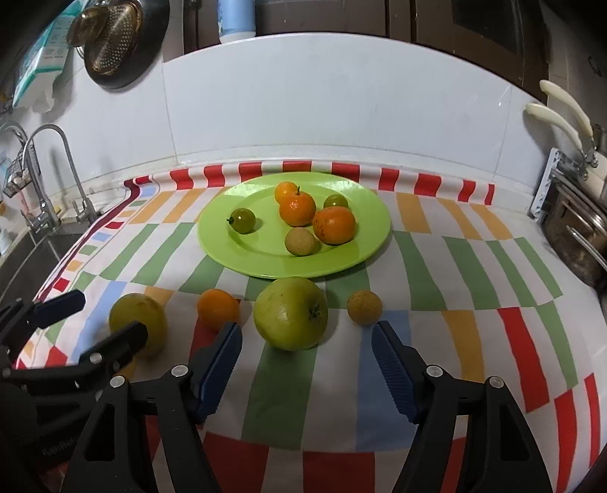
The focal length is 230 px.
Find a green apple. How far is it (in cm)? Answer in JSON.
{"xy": [290, 313], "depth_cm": 13.3}
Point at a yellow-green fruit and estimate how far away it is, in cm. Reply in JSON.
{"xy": [134, 308], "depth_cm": 12.6}
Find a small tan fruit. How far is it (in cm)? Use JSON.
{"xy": [364, 306], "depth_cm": 15.9}
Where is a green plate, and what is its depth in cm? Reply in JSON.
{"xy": [228, 243], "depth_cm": 22.6}
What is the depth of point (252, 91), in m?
0.27
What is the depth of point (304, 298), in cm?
13.8
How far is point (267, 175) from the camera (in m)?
0.34
